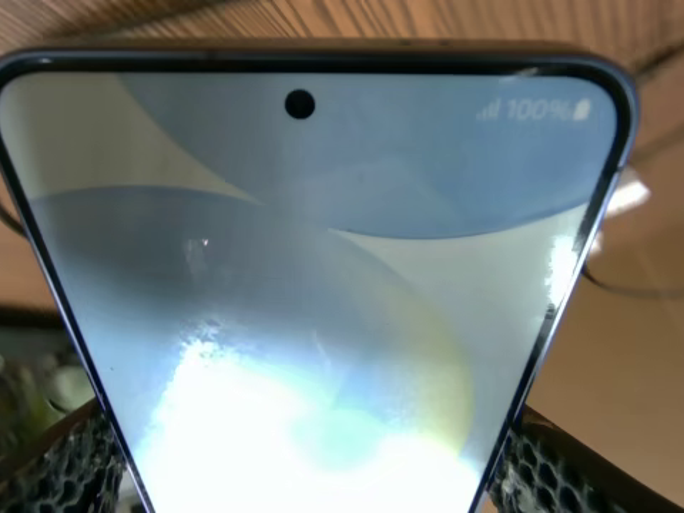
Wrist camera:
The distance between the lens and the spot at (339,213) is 6.2 cm.
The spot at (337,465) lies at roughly 9.2 cm from the camera.
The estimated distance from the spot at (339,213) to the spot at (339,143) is 1.0 cm.
